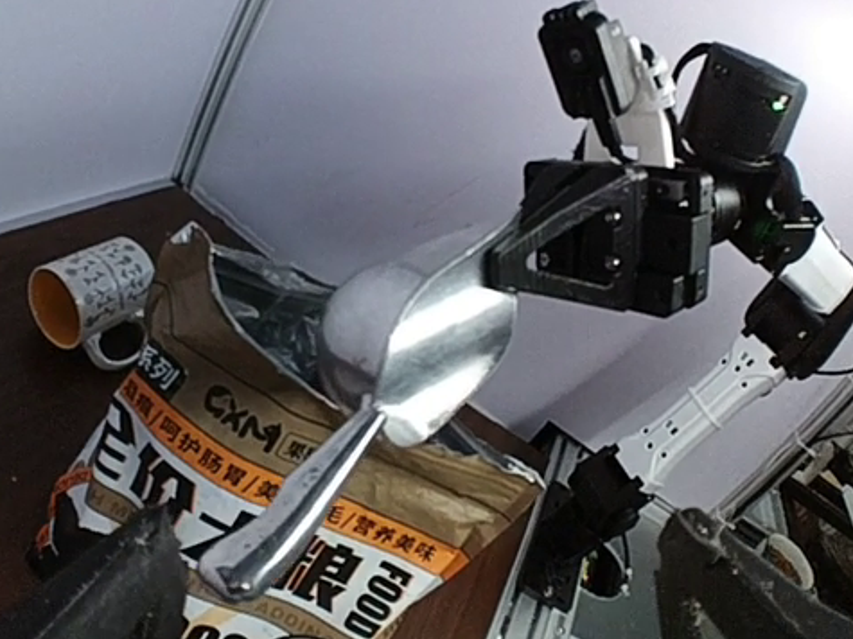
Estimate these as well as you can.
Q: How far must the end effector move forward until its tips are level with the silver scoop? Reply in plain English.
A: 3.2 inches in the pointing direction.
Q: Lateral shift needed to align the end effector with the silver scoop? Reply in plain English.
A: Roughly 0.1 inches left for the silver scoop.
